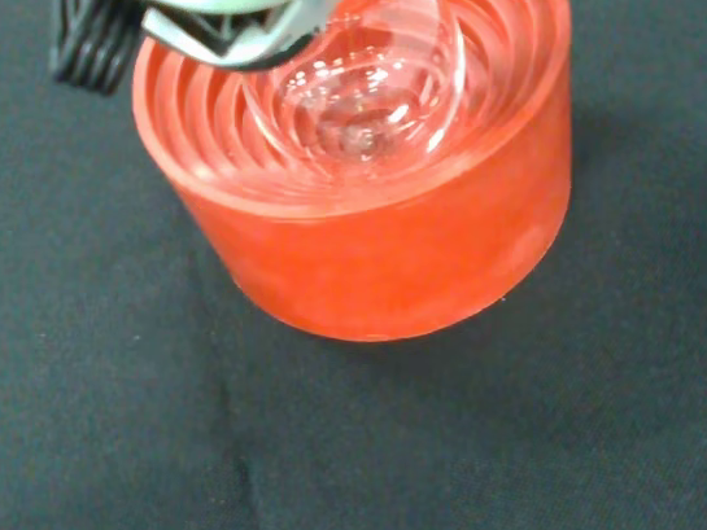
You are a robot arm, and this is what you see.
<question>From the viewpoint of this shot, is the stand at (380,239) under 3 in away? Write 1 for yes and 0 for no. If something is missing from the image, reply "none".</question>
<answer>0</answer>
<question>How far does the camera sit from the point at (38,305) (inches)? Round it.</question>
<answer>8 in</answer>
